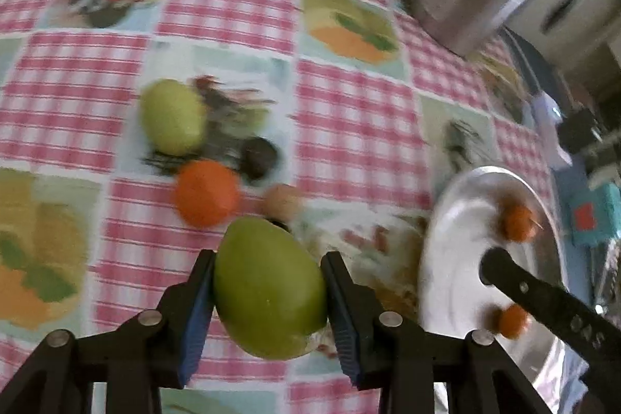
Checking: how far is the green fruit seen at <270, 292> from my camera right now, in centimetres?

8.7

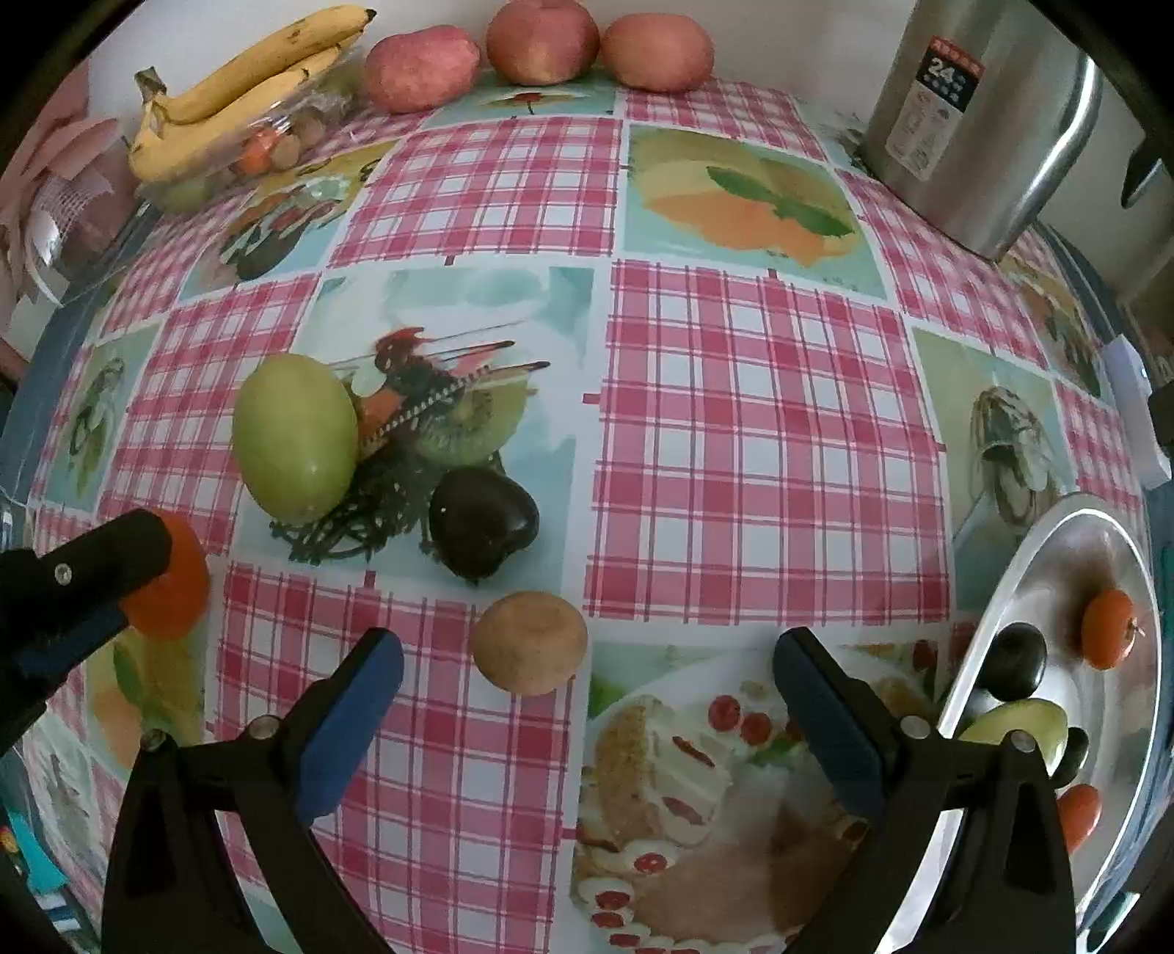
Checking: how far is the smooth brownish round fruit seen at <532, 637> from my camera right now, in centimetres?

9.2

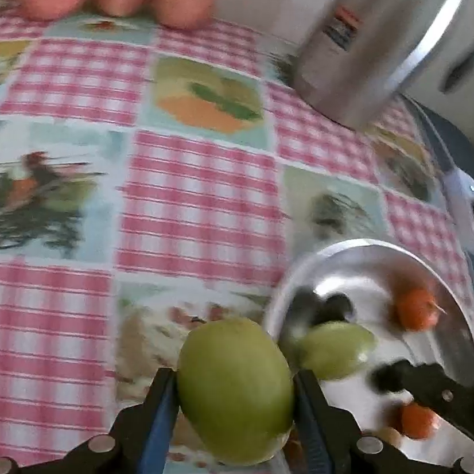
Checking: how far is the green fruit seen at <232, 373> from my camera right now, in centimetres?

9.8

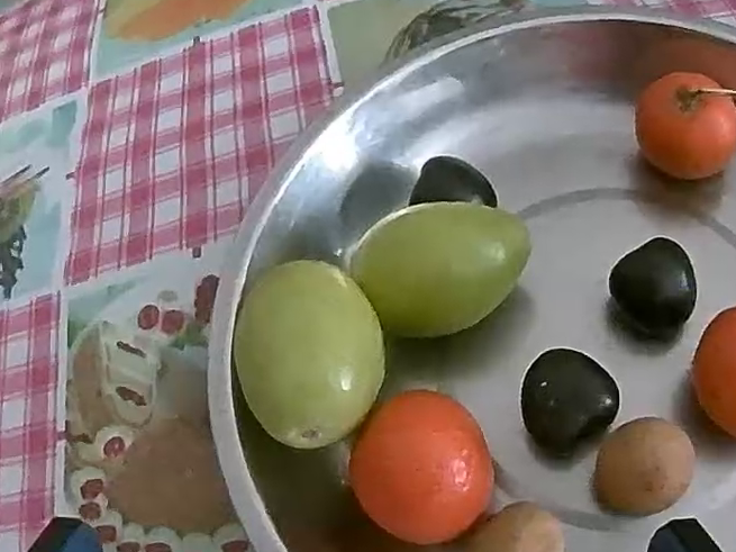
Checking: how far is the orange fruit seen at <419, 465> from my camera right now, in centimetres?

15.9

